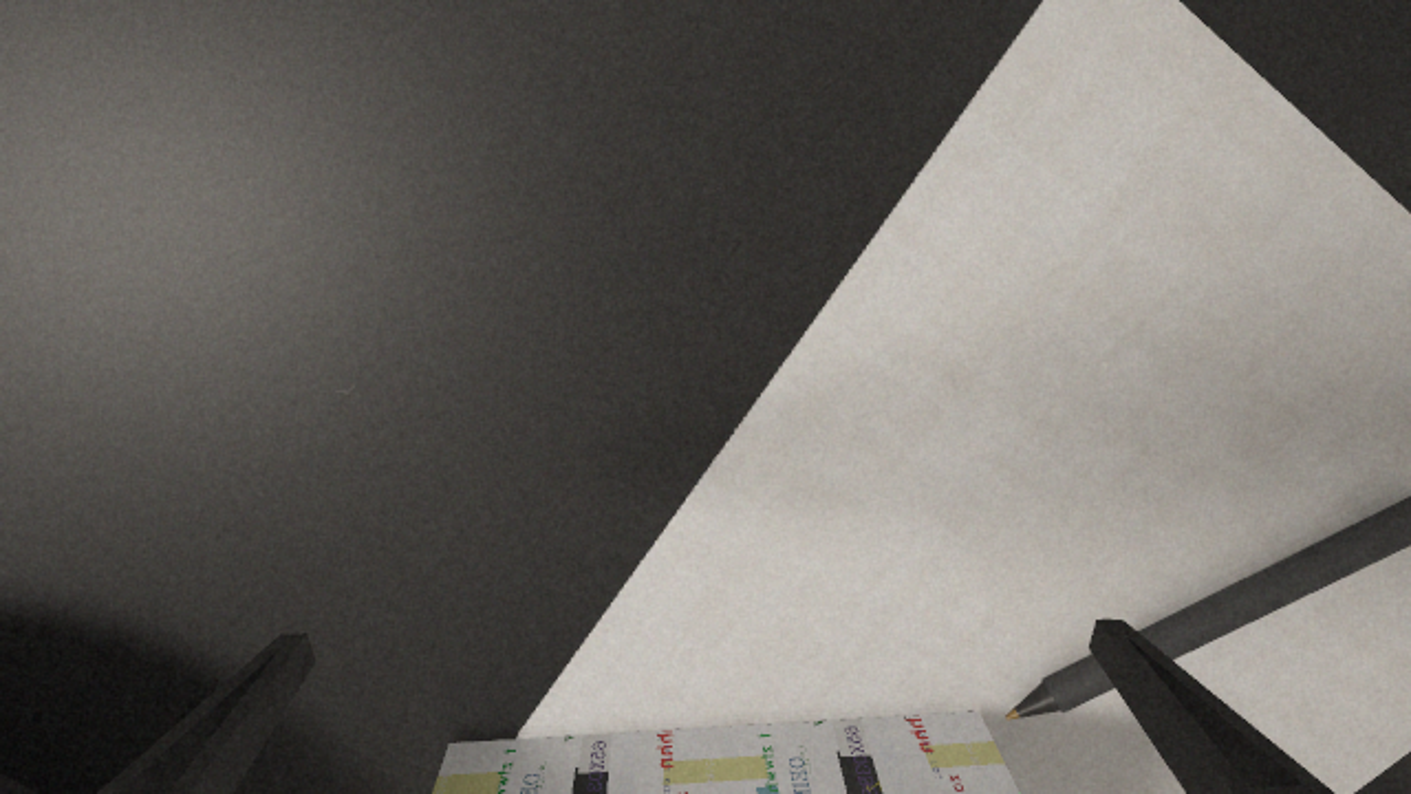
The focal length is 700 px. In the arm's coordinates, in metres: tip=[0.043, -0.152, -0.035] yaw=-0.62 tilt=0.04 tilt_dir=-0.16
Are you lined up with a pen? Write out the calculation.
Pen: at (1237, 605)
Going straight down, the gripper lands at: (693, 464)
Gap right in the image ≈ 0.118 m
Gap up in the image ≈ -0.036 m
Image right, in the arm's axes = (cos(yaw), sin(yaw)) = (cos(-0.62), sin(-0.62)) = (0.814, -0.581)
Image up, in the arm's axes = (-sin(yaw), cos(yaw)) = (0.581, 0.814)
Move = gap right · image right + gap up · image up = 0.118 · (0.814, -0.581) + (-0.036) · (0.581, 0.814) = (0.075, -0.098) m
Goal = tip + move = (0.043, -0.152) + (0.075, -0.098) = (0.118, -0.250) m
Length of the move = √(0.075² + (-0.098)²) = 0.123 m
Lined up (within 0.02 m)? 0.123 ≥ 0.02, so no
